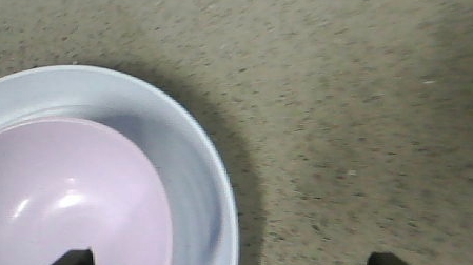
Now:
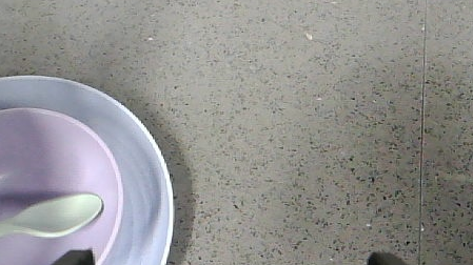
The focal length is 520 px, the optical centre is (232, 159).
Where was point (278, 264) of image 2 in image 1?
out of view
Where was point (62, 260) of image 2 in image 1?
on the gripper
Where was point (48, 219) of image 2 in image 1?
hidden
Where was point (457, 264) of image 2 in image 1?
out of view
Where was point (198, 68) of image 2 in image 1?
[267, 46]
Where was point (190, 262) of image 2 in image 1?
out of view
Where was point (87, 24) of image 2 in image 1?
out of view
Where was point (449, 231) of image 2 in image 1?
out of view
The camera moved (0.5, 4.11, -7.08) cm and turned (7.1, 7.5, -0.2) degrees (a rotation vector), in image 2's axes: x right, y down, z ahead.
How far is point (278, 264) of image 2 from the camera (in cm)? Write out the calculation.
Same point in image 1: out of view, so can't triangulate
Depth ≈ 33.6 cm
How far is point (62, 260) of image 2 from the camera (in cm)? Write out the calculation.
Same point in image 1: it moves with the camera, so can't triangulate
Depth ≈ 10.6 cm
